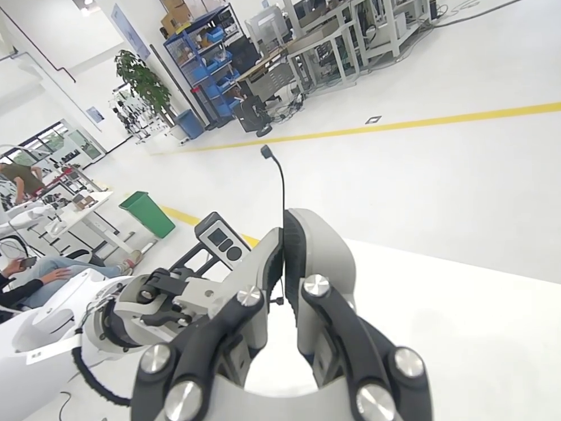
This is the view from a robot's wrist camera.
<question>To hide the potted plant located at (x=133, y=71), which half of the photo should you cover, the left or right?</question>
<answer>Left</answer>
<question>Suppose a sheet of paper hides the photo's right half. Would most of the green bin located at (x=140, y=206) be hidden?</question>
<answer>No</answer>
